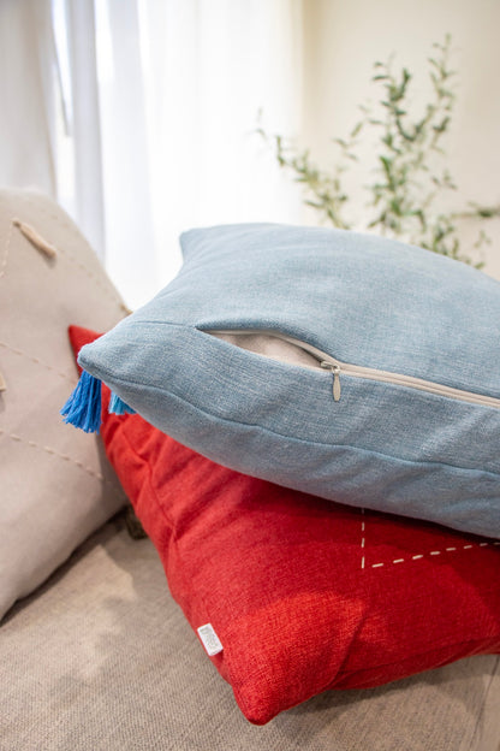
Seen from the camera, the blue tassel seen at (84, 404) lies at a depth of 66.5 cm.
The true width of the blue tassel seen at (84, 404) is 3.4 cm.
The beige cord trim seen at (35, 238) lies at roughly 85.0 cm from the camera.
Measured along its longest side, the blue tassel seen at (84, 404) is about 5.7 cm.
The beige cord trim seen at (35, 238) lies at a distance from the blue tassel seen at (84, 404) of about 29.9 cm.
